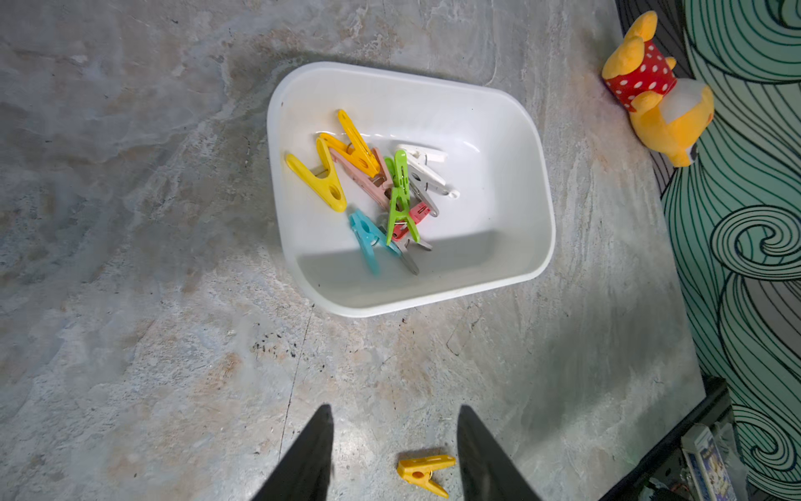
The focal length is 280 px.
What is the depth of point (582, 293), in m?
0.378
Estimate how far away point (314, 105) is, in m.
0.214
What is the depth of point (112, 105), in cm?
19.5
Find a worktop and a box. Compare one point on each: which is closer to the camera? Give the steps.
Worktop: at (129, 261), depth ≈ 18.9 cm
Box: at (489, 182), depth ≈ 32.7 cm
Comparison: 18.9 < 32.7
Closer: worktop
